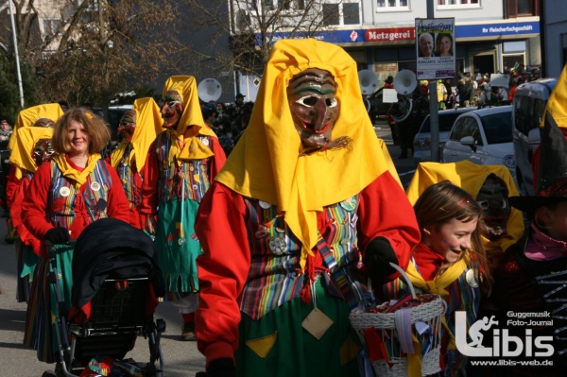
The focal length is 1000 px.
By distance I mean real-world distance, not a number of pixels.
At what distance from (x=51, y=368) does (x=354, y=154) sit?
466cm

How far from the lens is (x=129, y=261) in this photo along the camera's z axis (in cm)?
516

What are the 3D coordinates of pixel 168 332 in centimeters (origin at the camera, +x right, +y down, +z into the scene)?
(-100, 125, 871)

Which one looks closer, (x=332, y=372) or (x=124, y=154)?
(x=332, y=372)

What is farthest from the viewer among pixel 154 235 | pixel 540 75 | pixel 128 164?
pixel 540 75

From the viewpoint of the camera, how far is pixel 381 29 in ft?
157

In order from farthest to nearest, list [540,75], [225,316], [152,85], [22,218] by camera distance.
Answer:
[152,85], [540,75], [22,218], [225,316]

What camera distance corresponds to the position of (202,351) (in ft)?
11.0

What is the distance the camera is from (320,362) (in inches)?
137

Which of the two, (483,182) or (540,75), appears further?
(540,75)

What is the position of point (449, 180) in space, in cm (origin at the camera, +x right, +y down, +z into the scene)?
(83, -4, 501)

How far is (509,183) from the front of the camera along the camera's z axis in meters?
5.13

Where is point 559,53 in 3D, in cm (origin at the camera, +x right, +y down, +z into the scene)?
(724, -354, 2612)

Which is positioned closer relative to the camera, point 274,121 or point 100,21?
point 274,121

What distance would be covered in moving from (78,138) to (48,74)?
28970 mm

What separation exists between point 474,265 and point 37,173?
11.9 feet

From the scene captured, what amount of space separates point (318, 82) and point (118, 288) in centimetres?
201

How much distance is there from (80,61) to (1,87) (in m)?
2.75

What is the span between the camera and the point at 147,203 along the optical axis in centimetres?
834

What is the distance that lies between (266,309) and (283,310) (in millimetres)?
63

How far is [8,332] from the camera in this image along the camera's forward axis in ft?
29.9

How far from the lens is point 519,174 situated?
14344 mm

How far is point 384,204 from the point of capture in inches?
142
